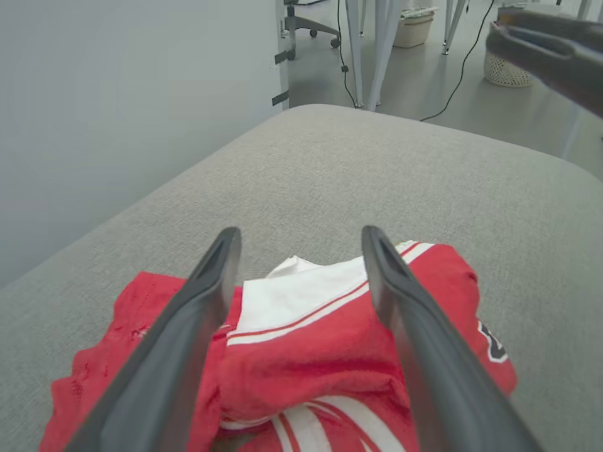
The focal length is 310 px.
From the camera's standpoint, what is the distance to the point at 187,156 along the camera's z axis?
0.609 meters

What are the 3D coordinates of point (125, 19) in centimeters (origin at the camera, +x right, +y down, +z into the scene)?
(-25.6, -30.2, 41.7)

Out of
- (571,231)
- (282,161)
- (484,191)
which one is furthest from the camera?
(282,161)

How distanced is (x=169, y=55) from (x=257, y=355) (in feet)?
1.745

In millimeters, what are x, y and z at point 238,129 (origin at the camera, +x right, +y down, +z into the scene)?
(-145, -222, 694)

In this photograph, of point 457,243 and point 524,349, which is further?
point 457,243

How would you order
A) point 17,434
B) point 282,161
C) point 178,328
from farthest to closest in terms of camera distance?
1. point 282,161
2. point 17,434
3. point 178,328

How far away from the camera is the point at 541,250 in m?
0.279

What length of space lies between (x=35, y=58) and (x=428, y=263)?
1.655ft

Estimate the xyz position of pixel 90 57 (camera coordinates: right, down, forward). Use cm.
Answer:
(-29.7, -23.8, 40.2)

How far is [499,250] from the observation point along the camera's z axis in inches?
10.93

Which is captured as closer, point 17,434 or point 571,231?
point 17,434

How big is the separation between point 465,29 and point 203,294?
2946 millimetres

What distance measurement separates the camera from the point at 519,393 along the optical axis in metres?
0.194

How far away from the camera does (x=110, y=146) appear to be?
478 millimetres

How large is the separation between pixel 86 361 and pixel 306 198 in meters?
0.234

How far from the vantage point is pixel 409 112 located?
1.550 meters

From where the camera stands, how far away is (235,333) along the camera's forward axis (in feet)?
0.591

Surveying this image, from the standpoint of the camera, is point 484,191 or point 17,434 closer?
point 17,434

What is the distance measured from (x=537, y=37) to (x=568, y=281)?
9.05 inches

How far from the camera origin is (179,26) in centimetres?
48.6

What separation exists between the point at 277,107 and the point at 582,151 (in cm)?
127.5

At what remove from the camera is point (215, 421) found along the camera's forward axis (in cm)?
14.3
